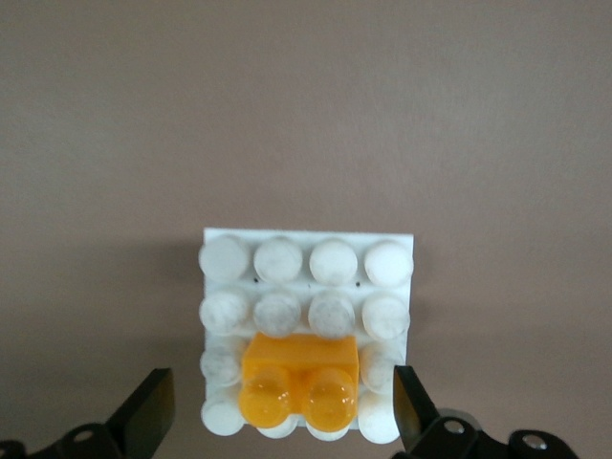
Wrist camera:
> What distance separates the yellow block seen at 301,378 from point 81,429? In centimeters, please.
Close to 10.1cm.
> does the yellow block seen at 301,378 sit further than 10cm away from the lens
Yes
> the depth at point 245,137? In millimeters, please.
Estimated at 221mm.
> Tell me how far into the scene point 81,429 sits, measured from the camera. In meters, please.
The depth is 0.104m.
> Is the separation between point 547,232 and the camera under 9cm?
No
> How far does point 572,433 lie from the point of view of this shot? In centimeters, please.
It's 23.2cm away.
